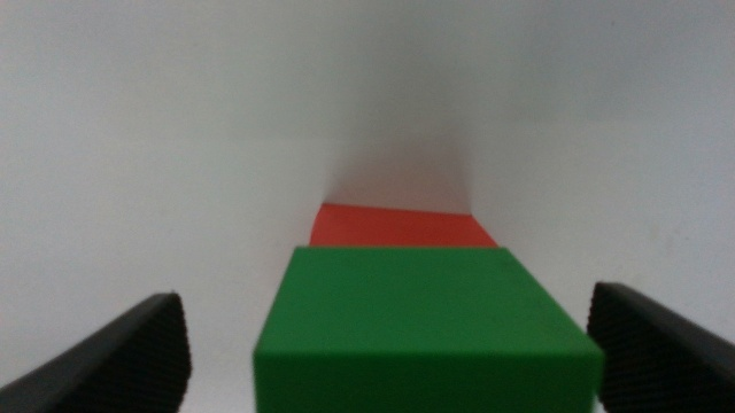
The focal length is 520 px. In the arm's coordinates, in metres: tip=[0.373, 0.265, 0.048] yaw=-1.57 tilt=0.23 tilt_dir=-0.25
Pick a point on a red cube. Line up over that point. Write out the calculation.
Red cube: pixel (401, 225)
Where the gripper would land: (375, 286)
Error right in the picture ≈ 0.007 m
Error up in the picture ≈ 0.022 m
Picture right, in the arm's axes = (cos(yaw), sin(yaw)) = (cos(-1.57), sin(-1.57)) = (0.001, -1.000)
Picture up, in the arm's axes = (-sin(yaw), cos(yaw)) = (1.000, 0.001)
Move = error right × picture right + error up × picture up = 0.007 × (0.001, -1.000) + 0.022 × (1.000, 0.001) = (0.022, -0.007) m
Target = tip + move = (0.373, 0.265) + (0.022, -0.007) = (0.395, 0.258) m
Distance to move = √(0.022² + (-0.007)²) = 0.023 m
Lined up already (within 0.02 m)? 0.023 ≥ 0.02, so no
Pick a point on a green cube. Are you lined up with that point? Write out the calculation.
Green cube: pixel (427, 333)
Where the gripper would land: (375, 286)
Error right in the picture ≈ 0.002 m
Error up in the picture ≈ 0.018 m (as if seen from straight overhead; perspective puts the point's pixel below the landing spot)
Picture right, in the arm's axes = (cos(yaw), sin(yaw)) = (cos(-1.57), sin(-1.57)) = (0.001, -1.000)
Picture up, in the arm's axes = (-sin(yaw), cos(yaw)) = (1.000, 0.001)
Move = error right × picture right + error up × picture up = 0.002 × (0.001, -1.000) + 0.018 × (1.000, 0.001) = (0.018, -0.002) m
Target = tip + move = (0.373, 0.265) + (0.018, -0.002) = (0.391, 0.263) m
Distance to move = √(0.018² + (-0.002)²) = 0.018 m
Lined up (within 0.02 m)? 0.018 < 0.02, so yes
